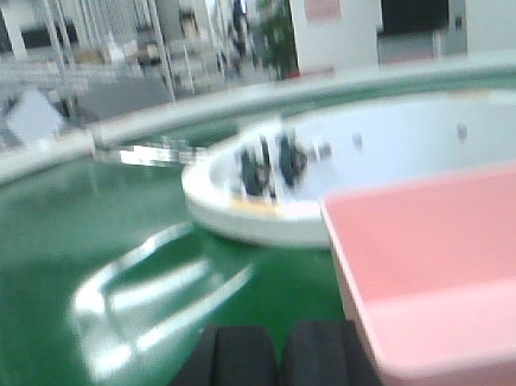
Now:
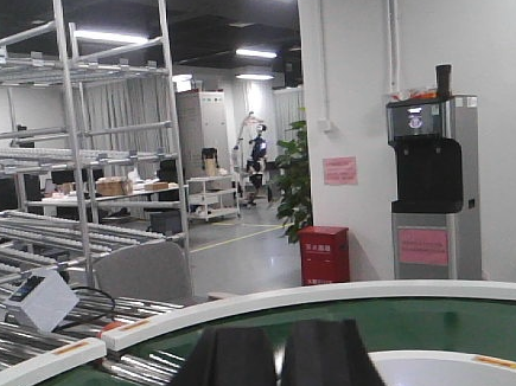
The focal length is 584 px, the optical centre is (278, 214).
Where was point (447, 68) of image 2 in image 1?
out of view
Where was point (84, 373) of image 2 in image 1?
[76, 165]
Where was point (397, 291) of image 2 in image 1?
[378, 79]
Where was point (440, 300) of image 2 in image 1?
[421, 82]
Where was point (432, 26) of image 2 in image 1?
out of view
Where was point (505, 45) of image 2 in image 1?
out of view
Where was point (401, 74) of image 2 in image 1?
out of view
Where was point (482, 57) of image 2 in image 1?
out of view
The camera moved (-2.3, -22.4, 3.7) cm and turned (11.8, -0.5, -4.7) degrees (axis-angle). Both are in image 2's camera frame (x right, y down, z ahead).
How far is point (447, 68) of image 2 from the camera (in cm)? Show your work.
Same point in image 1: out of view, so can't triangulate
Depth ≈ 317.6 cm
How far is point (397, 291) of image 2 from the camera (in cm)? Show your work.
Same point in image 1: (378, 79)
Lens distortion: small
Without the rotation = (378, 79) rotated by (-11.8, 0.5, 4.7) degrees = (386, 210)
Shift in y = 210 - 291 = -81 px
Pixels from centre = 210 - 214 = -4 px
Depth = (focal length · move down - pixels from centre · move ahead) / shift = (584 · (-22.4) - (-4) · 3.7) / (-81) = (-13081.6 - (-14.8)) / (-81) = -13066.8 / (-81) = 161.3 cm
